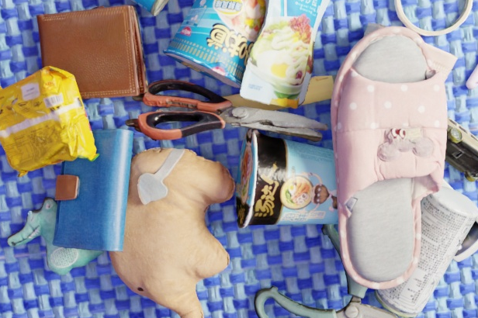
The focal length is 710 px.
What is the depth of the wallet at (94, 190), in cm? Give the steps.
Opposite edges: (100, 130), (87, 250)
Physical size parallel to the image plane ≈ 13.3 cm
Size in pixels = sqrt((100 - 87)^2 + (250 - 130)^2) = 121 px
Depth = focal length * physical size / size in pixels = 710 * 13.3 / 121 = 78.0 cm
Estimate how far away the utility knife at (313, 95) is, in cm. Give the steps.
Opposite edges: (142, 97), (332, 92)
Physical size parallel to the image plane ≈ 21.6 cm
Size in pixels = sqrt((332 - 142)^2 + (97 - 92)^2) = 190 px
Depth = focal length * physical size / size in pixels = 710 * 21.6 / 190 = 80.7 cm
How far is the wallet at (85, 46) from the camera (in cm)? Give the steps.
Opposite edges: (40, 51), (143, 51)
Physical size parallel to the image plane ≈ 11.5 cm
Size in pixels = 143 - 40 = 103 px
Depth = focal length * physical size / size in pixels = 710 * 11.5 / 103 = 79.3 cm
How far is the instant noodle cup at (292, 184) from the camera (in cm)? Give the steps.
Opposite edges: (236, 186), (336, 186)
Physical size parallel to the image plane ≈ 11.0 cm
Size in pixels = 336 - 236 = 100 px
Depth = focal length * physical size / size in pixels = 710 * 11.0 / 100 = 78.1 cm
